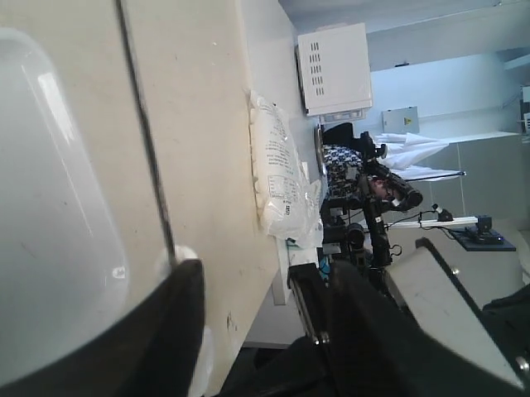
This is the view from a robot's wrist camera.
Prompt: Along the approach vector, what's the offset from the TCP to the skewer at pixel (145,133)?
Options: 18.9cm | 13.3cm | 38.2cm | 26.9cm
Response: 26.9cm

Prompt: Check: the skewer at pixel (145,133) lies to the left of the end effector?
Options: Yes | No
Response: Yes

